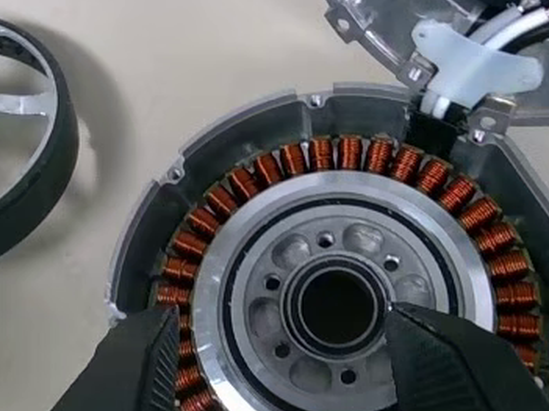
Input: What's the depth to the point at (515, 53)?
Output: 118 mm
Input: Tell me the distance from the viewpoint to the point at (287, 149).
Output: 141 mm
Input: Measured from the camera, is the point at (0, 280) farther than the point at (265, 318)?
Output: yes
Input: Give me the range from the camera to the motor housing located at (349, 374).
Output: 124 mm
